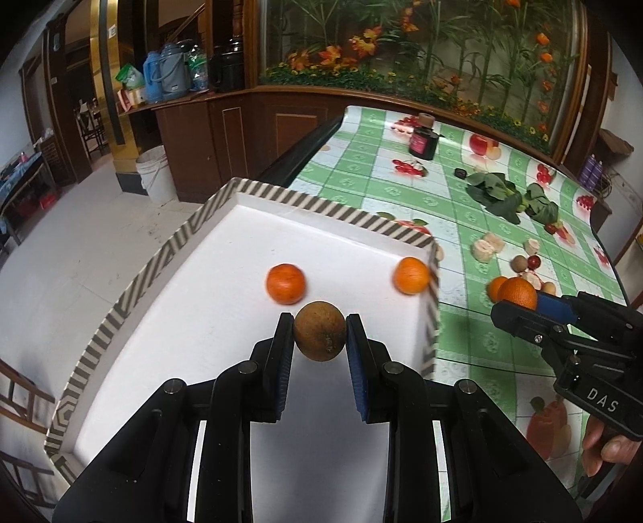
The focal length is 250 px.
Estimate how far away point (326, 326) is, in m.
0.107
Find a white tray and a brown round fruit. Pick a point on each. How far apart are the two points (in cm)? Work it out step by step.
White tray: pixel (197, 309), depth ~ 18.2 cm
Brown round fruit: pixel (320, 324), depth ~ 10.7 cm
Gap across the image ~ 10.0 cm
Depth gap = 18.2 - 10.7 = 7.5 cm
Distance = sqrt(gap across the image**2 + depth gap**2) = sqrt(10.0**2 + 7.5**2) = 12.5 cm
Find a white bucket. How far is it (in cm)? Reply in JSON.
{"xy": [152, 167], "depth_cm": 131.7}
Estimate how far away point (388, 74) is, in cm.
94.1
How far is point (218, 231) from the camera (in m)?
0.240
